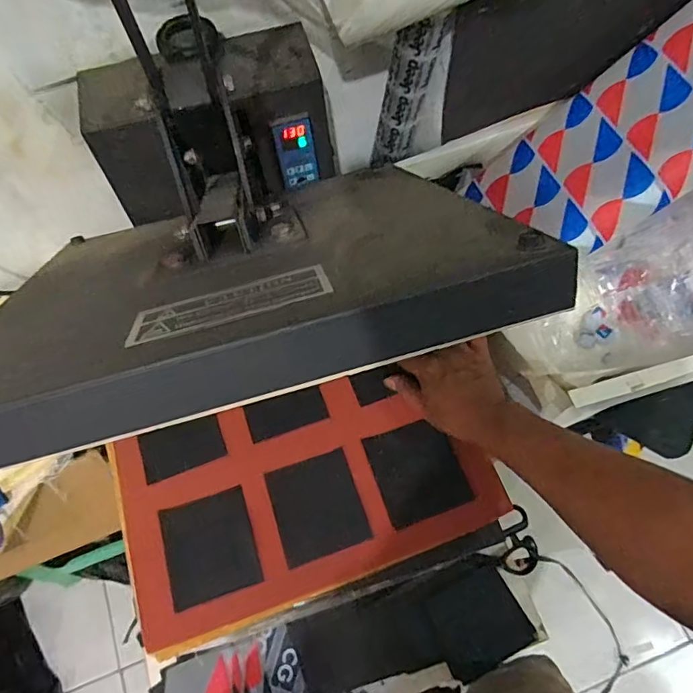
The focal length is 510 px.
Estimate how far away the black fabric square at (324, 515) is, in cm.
54.1
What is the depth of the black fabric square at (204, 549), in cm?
52.6
